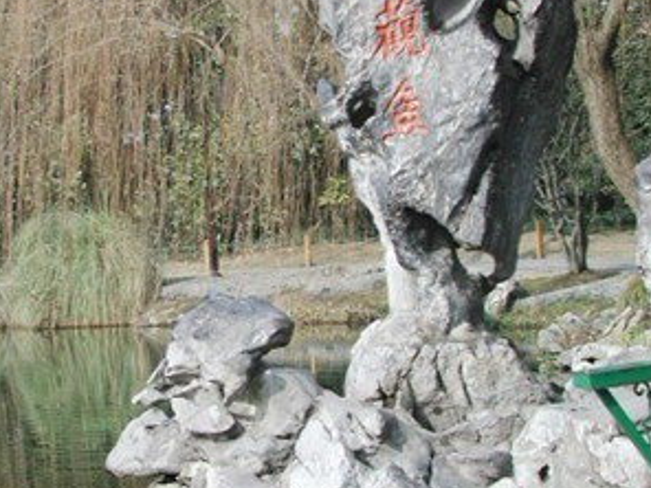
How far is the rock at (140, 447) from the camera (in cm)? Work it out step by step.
Edge pixels: (107, 455), (185, 455)
Real size ≈ 30.4 cm
Size in pixels = 185 - 107 = 78 px
Focal length ≈ 1540 px
Distance = focal length · real size / size in pixels = 1540 · 30.4 / 78 = 600.2 cm
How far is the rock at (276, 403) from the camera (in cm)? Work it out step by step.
Edge pixels: (232, 403), (316, 403)
Real size ≈ 29.9 cm
Size in pixels = 316 - 232 = 84 px
Distance = focal length · real size / size in pixels = 1540 · 29.9 / 84 = 548.2 cm
